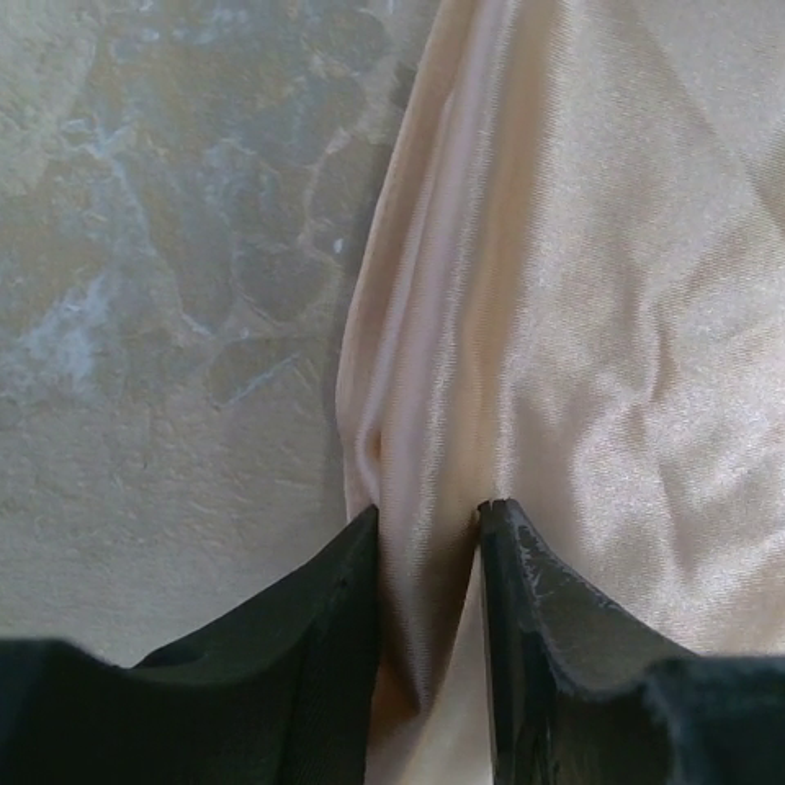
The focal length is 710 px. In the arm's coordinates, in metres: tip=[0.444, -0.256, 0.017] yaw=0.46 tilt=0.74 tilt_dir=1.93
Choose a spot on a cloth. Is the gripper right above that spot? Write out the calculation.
Cloth: pixel (753, 326)
Going straight down, the gripper lands at: (445, 518)
Error right in the picture ~ 0.068 m
Error up in the picture ~ 0.041 m
Picture right, in the arm's axes = (cos(yaw), sin(yaw)) = (cos(0.46), sin(0.46)) = (0.896, 0.444)
Picture up, in the arm's axes = (-sin(yaw), cos(yaw)) = (-0.444, 0.896)
Move = error right * picture right + error up * picture up = 0.068 * (0.896, 0.444) + 0.041 * (-0.444, 0.896) = (0.043, 0.067) m
Target = tip + move = (0.444, -0.256) + (0.043, 0.067) = (0.487, -0.189) m
Distance to move = sqrt(0.043**2 + 0.067**2) = 0.080 m
Lined up (within 0.02 m)? 0.080 >= 0.02, so no
